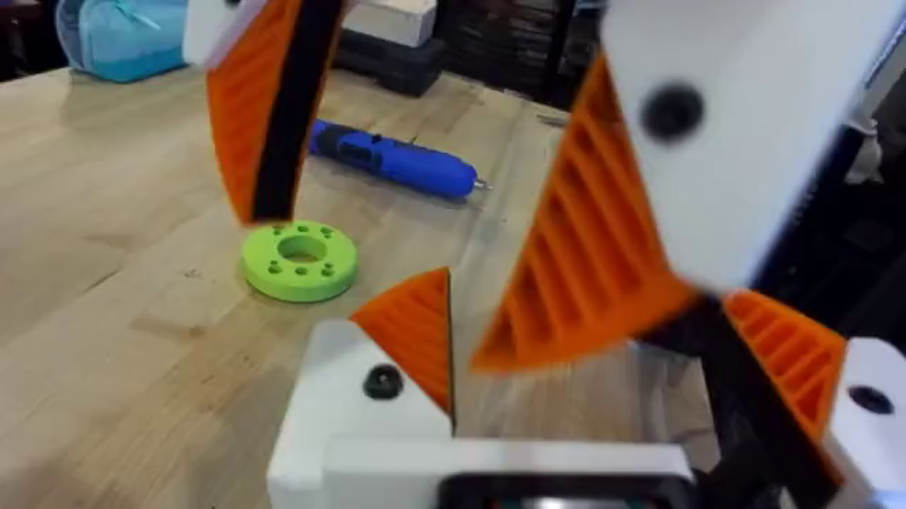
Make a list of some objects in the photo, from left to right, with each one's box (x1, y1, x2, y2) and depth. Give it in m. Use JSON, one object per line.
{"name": "lime green ring", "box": [242, 221, 357, 303], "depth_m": 0.429}
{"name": "blue electric screwdriver", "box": [309, 119, 490, 198], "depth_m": 0.557}

